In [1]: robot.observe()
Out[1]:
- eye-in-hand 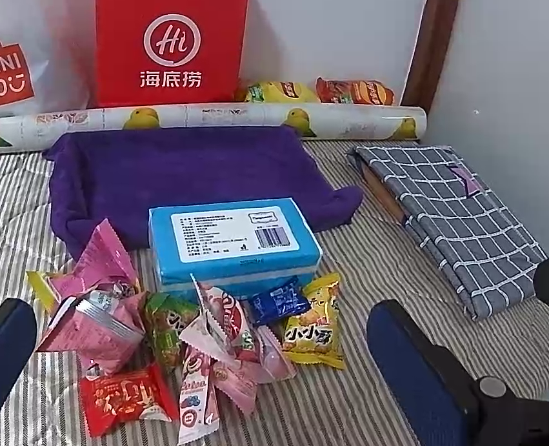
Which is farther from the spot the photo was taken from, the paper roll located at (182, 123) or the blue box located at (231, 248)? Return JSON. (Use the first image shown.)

{"estimate": "paper roll"}

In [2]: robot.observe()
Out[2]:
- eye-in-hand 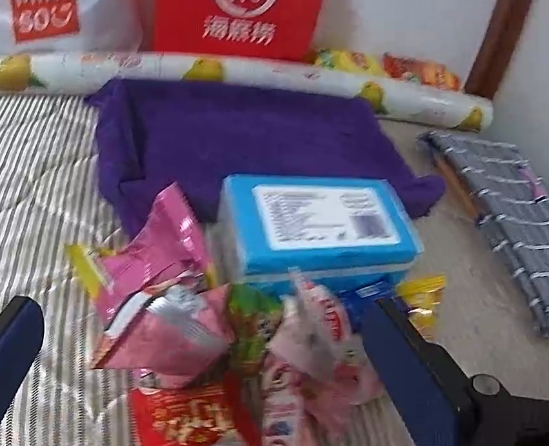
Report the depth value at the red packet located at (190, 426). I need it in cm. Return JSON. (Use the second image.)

{"estimate_cm": 20.6}

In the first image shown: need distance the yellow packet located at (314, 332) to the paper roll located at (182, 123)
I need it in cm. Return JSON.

{"estimate_cm": 37.0}

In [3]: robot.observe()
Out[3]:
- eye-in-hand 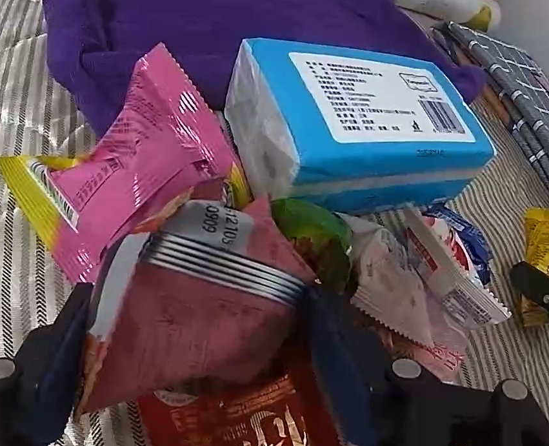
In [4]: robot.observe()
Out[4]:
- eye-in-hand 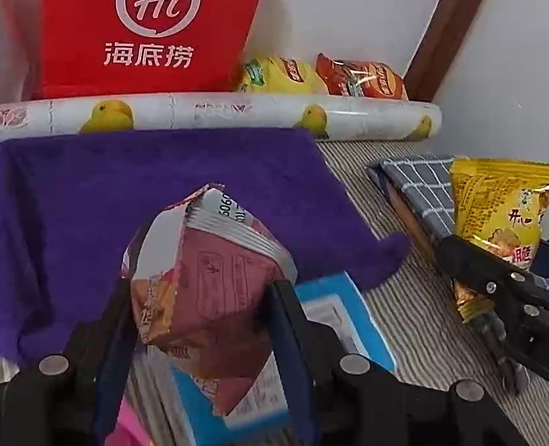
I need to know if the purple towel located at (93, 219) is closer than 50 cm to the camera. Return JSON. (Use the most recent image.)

{"estimate": true}

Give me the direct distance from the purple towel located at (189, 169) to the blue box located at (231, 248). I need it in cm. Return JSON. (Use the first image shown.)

{"estimate_cm": 21.6}

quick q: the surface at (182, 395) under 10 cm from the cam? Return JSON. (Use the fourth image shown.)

{"estimate": false}

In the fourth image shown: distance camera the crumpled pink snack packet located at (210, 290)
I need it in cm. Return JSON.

{"estimate_cm": 10.5}

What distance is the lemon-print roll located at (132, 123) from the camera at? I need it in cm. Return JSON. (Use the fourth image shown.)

{"estimate_cm": 35.7}

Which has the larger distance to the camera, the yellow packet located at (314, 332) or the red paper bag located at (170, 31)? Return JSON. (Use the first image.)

{"estimate": "red paper bag"}

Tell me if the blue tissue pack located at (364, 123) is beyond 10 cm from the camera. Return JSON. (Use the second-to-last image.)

{"estimate": true}

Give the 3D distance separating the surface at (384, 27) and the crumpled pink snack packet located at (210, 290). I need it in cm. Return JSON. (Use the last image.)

{"estimate_cm": 68.6}

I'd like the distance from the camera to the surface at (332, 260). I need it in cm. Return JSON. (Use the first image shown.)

{"estimate_cm": 46.4}

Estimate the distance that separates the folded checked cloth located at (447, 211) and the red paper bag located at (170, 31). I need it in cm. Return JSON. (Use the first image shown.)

{"estimate_cm": 48.1}

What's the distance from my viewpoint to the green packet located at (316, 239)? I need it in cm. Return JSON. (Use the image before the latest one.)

{"estimate_cm": 14.1}

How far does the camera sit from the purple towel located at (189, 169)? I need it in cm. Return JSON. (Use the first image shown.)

{"estimate_cm": 53.6}

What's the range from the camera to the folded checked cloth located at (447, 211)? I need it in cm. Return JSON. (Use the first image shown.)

{"estimate_cm": 54.5}

